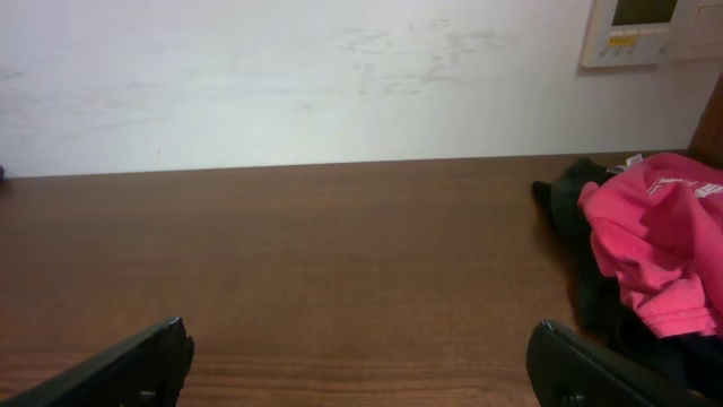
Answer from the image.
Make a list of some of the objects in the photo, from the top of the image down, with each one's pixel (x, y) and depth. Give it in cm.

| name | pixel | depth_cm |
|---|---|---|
| white wall thermostat | [620, 32] | 52.0 |
| pink cloth | [656, 225] | 32.6 |
| black cloth | [694, 361] | 24.4 |

